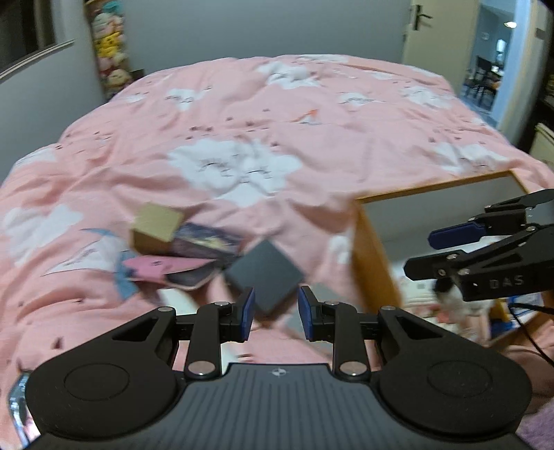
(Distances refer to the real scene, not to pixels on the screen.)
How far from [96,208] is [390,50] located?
241.7 cm

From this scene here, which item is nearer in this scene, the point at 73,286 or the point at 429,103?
the point at 73,286

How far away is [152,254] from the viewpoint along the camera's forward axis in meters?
0.339

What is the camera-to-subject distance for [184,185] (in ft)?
1.328

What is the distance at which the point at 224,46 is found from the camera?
1.624 m

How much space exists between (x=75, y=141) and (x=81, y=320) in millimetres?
562

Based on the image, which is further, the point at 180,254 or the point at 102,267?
the point at 180,254

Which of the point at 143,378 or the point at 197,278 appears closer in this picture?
the point at 143,378

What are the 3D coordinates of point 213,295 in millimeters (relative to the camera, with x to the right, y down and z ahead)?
(-79, 76, 304)

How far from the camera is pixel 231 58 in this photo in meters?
0.799

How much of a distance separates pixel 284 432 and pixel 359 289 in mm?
333

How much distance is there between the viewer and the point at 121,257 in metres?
0.286

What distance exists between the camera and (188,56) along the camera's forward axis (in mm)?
1636

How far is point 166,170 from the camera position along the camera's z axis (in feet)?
1.336

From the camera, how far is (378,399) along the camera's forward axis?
0.158 feet

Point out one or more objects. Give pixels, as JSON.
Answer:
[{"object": "door", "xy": [436, 31]}]

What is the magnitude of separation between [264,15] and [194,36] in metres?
0.562

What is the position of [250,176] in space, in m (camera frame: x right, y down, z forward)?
(-0.053, -0.105, 0.478)
